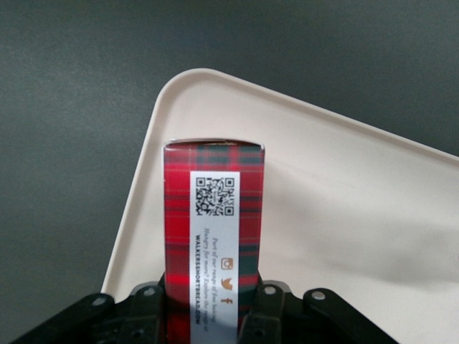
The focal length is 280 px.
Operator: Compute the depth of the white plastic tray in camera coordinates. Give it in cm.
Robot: Its depth is about 22.4cm.
